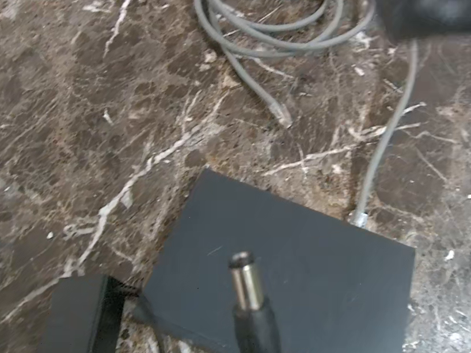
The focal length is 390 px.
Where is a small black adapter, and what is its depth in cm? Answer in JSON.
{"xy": [86, 299], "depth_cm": 22.8}
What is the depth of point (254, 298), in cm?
7.5
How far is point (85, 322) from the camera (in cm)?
22.1
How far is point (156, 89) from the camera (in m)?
0.349
